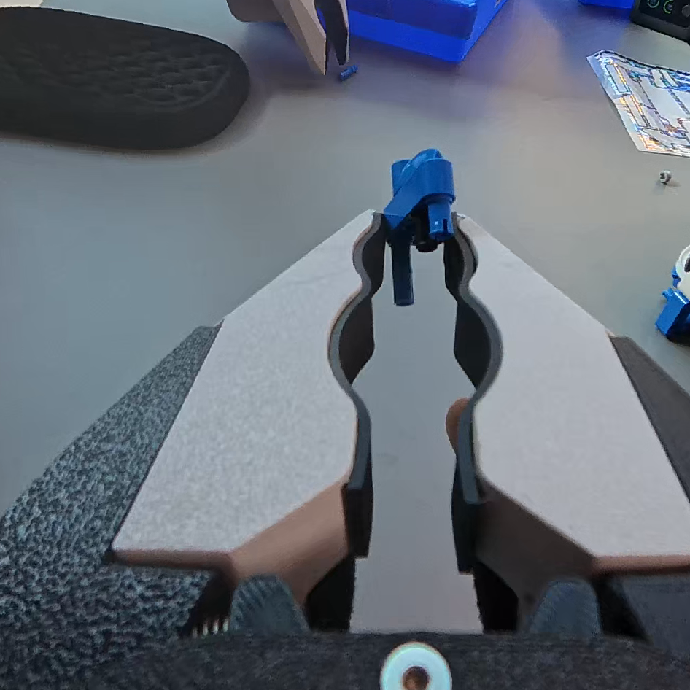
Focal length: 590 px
* **depth of the blue subassembly located at (421, 190):** 12 cm
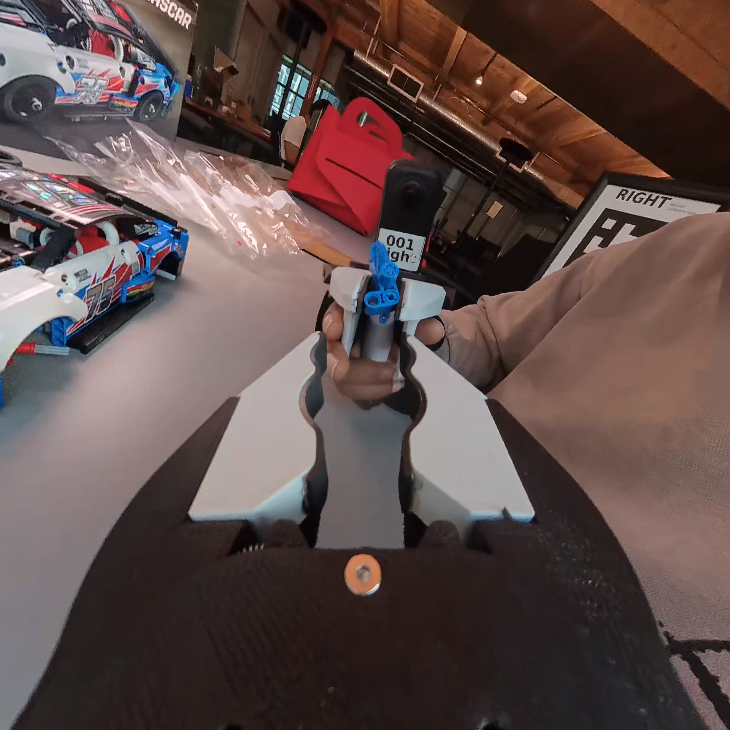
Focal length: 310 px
* **depth of point (589, 134):** 457 cm
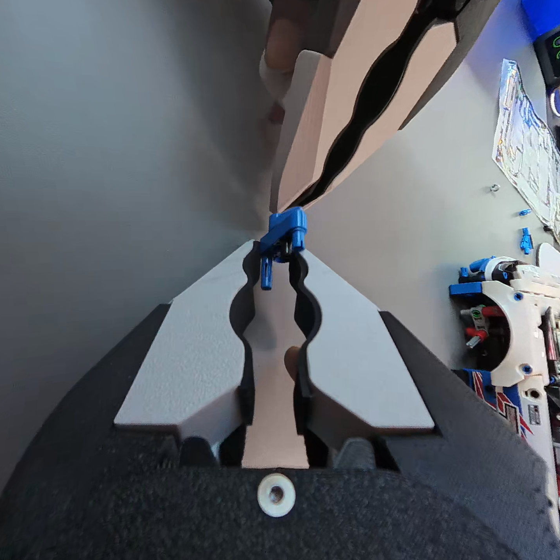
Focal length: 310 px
* **depth of point (388, 36):** 11 cm
